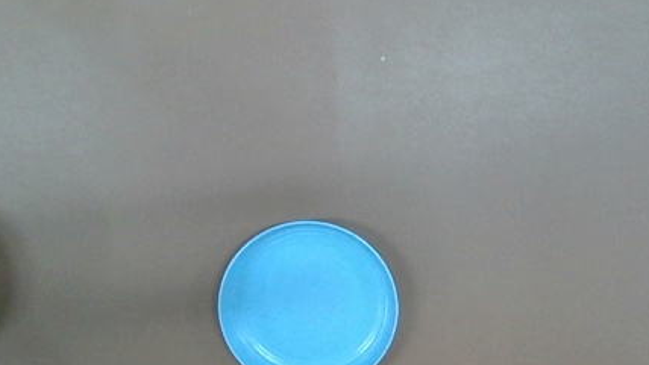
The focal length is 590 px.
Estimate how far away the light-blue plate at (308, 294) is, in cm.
64.9
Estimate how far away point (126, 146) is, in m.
0.638
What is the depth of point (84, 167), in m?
0.641
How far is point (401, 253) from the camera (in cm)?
65.9
